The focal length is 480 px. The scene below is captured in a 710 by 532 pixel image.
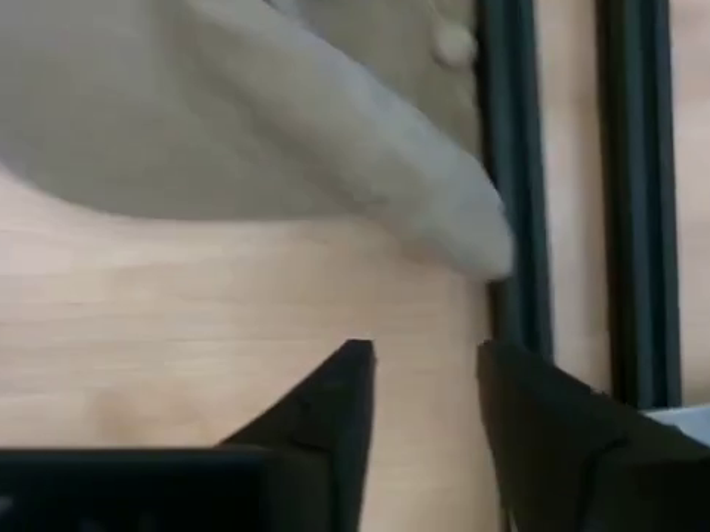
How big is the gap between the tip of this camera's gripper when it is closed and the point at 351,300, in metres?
0.091

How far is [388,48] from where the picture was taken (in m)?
0.189

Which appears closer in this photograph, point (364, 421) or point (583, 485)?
point (583, 485)

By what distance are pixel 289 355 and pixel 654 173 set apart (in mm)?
164

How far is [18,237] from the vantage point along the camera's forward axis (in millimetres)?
189

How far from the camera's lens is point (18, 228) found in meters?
0.189

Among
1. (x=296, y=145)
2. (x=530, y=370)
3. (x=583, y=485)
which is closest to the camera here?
(x=583, y=485)

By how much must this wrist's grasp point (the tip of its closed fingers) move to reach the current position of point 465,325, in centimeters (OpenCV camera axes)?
(3.0, 0.6, 9.3)

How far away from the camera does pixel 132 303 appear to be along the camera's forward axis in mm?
193

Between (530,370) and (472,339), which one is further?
(472,339)

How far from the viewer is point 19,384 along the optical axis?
0.194 m

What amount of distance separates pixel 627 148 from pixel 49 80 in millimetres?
221

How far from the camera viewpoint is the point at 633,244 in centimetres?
18.3

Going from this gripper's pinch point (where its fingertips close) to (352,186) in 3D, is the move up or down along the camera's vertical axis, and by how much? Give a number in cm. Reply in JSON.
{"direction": "up", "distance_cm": 5.0}

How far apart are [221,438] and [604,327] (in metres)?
0.166

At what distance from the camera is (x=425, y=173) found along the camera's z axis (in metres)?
0.178

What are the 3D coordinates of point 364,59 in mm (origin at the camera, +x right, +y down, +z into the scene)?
(4, -81, 189)

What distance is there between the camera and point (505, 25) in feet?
0.596

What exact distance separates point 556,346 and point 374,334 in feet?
0.248

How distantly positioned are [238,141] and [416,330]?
10.4 centimetres

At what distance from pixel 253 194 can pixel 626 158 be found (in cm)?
14.7

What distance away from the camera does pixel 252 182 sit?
7.49 inches

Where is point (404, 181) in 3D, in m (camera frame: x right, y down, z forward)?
(0.019, -0.032, 0.179)

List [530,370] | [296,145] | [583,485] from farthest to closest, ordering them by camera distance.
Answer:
[296,145]
[530,370]
[583,485]

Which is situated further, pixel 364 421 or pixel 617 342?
pixel 617 342

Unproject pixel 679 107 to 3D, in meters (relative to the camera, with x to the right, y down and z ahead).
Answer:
(0.133, -0.065, 0.188)

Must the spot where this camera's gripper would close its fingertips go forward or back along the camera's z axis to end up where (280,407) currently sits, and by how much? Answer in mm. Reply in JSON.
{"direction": "back", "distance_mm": 37}
